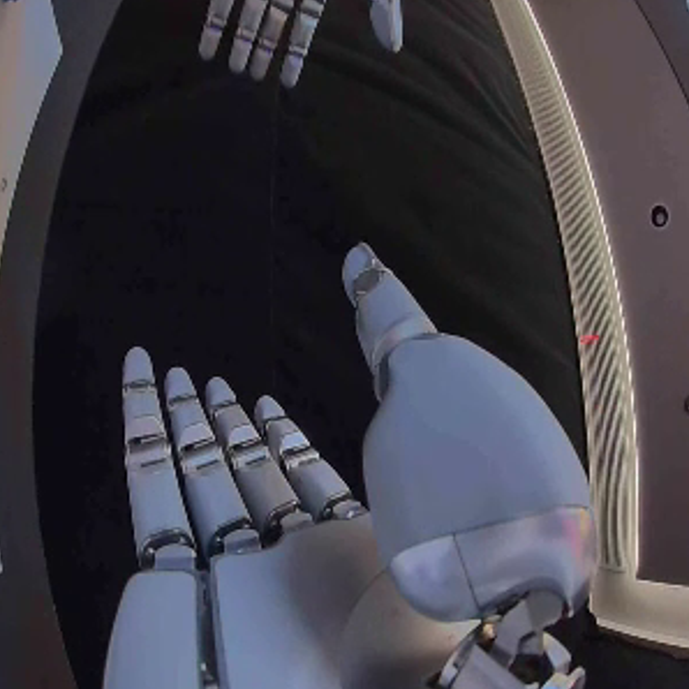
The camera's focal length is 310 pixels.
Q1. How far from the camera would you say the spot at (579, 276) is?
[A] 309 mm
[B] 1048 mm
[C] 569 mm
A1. B

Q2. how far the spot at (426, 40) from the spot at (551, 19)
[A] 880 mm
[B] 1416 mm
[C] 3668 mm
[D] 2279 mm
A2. A

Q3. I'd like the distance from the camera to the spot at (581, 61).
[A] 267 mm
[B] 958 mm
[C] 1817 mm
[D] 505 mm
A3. B

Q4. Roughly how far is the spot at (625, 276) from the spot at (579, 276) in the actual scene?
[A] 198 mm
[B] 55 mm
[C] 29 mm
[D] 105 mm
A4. A

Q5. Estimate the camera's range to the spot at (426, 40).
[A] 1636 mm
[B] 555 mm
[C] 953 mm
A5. C

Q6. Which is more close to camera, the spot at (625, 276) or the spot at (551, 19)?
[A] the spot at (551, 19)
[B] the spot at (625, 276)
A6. B

